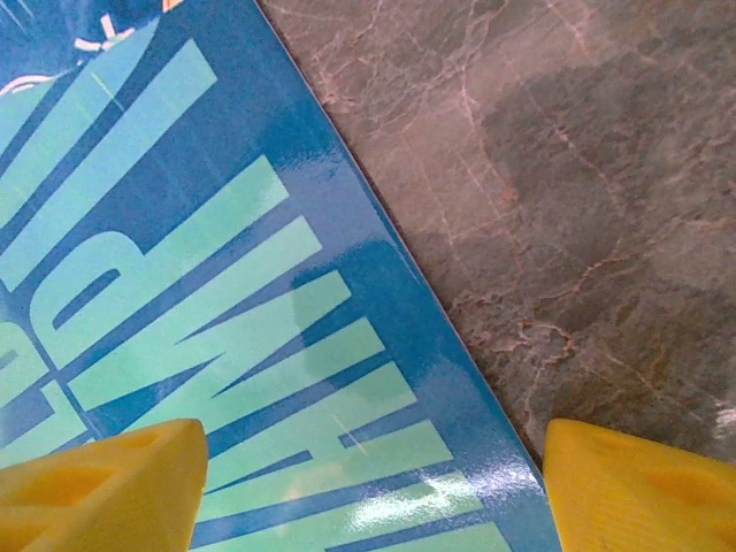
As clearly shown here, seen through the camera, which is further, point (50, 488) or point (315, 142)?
point (315, 142)

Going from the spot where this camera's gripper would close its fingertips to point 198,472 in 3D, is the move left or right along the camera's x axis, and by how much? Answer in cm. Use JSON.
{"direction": "left", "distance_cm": 3.6}

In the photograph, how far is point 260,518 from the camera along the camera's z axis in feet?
0.421

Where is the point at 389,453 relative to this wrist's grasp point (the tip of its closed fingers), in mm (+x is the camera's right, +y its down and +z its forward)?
(4, 8, 13)

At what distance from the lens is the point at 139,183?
110 millimetres

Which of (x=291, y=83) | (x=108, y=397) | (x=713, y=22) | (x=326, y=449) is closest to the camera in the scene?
(x=713, y=22)

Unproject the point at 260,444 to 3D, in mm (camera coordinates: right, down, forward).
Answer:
(-30, 46, 120)

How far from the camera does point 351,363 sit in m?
0.103

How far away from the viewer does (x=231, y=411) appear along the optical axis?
12.1 centimetres

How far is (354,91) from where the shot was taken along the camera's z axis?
0.087 m

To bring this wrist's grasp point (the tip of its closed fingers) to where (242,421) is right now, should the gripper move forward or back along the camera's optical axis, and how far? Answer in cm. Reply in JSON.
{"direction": "forward", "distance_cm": 2.7}

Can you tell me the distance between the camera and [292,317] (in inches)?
4.16

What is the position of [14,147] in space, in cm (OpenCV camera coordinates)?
(-9.9, -3.5, 12.3)

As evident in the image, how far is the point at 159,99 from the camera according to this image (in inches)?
4.03

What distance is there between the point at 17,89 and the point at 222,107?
6.5cm

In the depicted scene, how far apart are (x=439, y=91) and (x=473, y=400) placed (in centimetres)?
6.2

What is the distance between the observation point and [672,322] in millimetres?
78

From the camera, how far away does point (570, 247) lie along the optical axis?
0.266ft

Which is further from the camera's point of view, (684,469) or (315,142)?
(315,142)

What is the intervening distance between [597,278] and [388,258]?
0.040 meters

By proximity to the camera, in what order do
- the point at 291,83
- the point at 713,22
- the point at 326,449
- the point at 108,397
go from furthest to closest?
1. the point at 108,397
2. the point at 326,449
3. the point at 291,83
4. the point at 713,22

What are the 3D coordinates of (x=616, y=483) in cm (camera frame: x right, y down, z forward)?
(3.6, 3.2, 6.6)

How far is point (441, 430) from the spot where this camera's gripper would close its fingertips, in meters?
0.016

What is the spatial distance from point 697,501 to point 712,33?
70 mm

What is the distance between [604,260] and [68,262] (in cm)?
13.4
